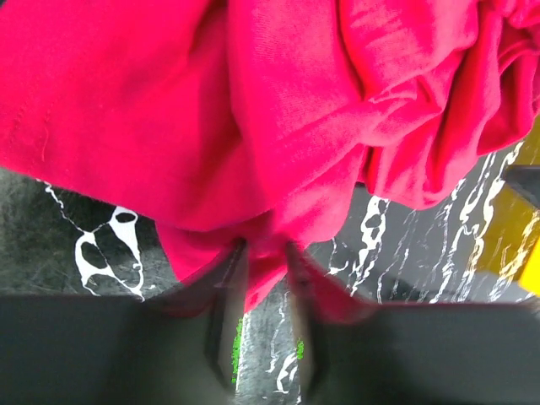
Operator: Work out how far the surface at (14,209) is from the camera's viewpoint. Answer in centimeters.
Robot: About 11 cm.
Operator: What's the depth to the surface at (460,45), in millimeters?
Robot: About 138 mm.
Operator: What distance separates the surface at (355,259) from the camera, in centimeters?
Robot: About 23 cm.
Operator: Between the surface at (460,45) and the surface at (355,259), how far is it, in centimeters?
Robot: About 14 cm.
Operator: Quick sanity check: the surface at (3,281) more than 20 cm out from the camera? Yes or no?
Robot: No.
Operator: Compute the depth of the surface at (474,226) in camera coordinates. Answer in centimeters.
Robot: About 31 cm.
